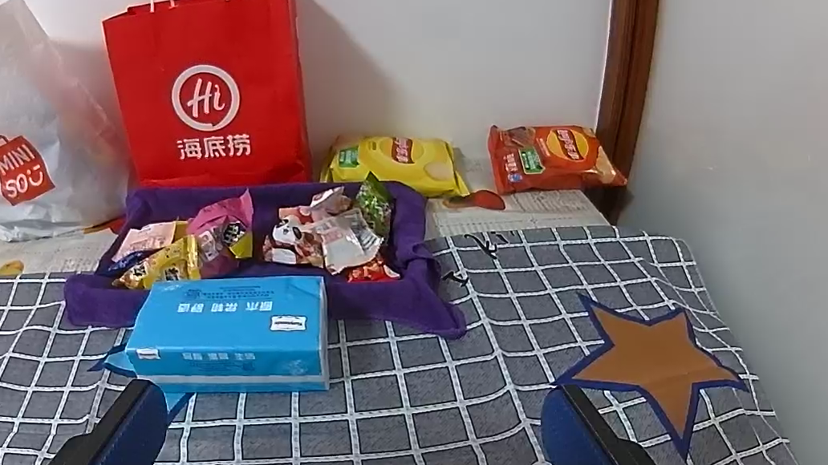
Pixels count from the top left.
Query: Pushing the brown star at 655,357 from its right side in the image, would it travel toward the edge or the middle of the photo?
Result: The middle.
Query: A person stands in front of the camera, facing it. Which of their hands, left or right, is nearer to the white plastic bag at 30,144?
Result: Right.
